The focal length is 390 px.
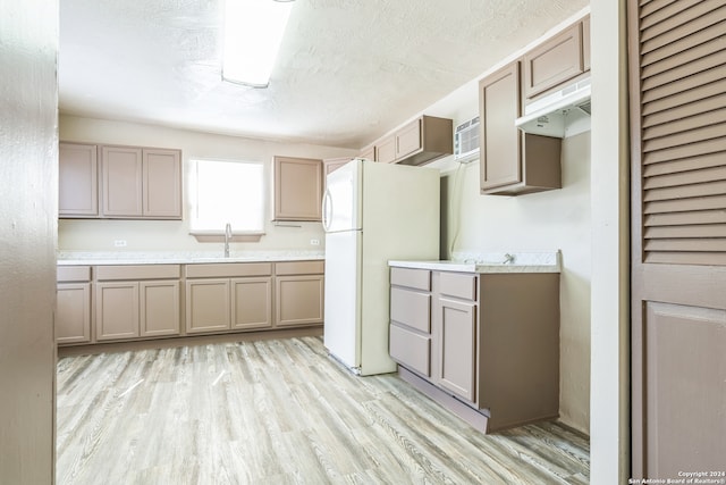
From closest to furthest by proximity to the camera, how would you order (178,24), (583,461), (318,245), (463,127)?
(583,461), (178,24), (463,127), (318,245)

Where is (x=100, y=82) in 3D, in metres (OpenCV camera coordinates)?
(-2.19, -1.33, 3.21)

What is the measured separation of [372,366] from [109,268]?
2.69 metres

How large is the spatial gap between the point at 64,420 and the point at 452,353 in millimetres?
2297

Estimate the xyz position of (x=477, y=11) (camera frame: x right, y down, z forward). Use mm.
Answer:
(660, -1332, 2230)

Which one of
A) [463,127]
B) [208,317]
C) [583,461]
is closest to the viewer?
[583,461]

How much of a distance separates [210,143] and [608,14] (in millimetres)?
4346

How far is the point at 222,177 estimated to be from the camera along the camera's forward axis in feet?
15.4

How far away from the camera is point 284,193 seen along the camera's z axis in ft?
15.3

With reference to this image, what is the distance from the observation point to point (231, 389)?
276 centimetres

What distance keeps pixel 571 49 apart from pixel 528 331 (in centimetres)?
152

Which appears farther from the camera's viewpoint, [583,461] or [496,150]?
[496,150]

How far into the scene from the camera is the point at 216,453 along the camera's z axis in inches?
74.3

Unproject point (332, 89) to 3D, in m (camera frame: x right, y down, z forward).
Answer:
(-0.26, -1.33, 3.35)

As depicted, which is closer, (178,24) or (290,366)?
(178,24)

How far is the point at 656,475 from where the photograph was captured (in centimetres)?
103

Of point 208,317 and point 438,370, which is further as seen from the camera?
point 208,317

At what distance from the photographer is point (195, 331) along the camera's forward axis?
400 cm

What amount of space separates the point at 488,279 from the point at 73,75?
353cm

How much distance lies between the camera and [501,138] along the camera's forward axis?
2375 millimetres

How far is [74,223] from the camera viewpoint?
408cm

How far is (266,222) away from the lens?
4.86 meters

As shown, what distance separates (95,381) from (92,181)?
209 centimetres
